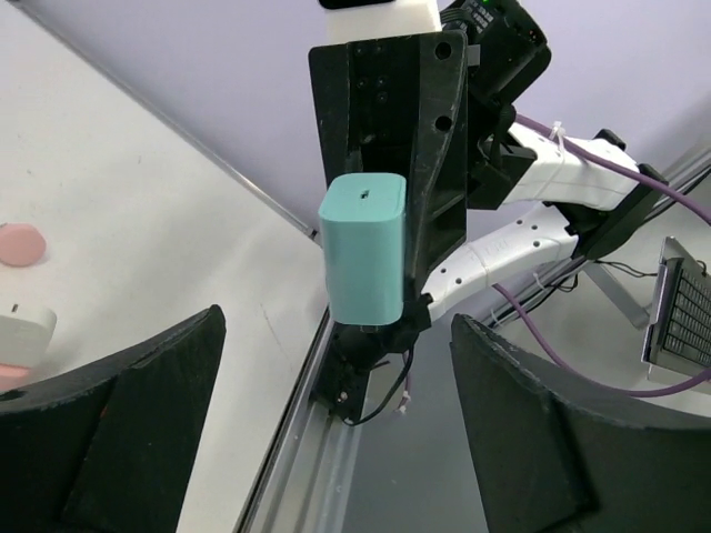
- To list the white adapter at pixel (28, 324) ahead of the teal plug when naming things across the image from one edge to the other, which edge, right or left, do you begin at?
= left
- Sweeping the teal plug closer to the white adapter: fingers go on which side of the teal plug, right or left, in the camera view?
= right
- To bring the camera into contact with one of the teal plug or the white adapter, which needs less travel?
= the teal plug
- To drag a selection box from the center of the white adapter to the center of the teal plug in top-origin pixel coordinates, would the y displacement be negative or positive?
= negative
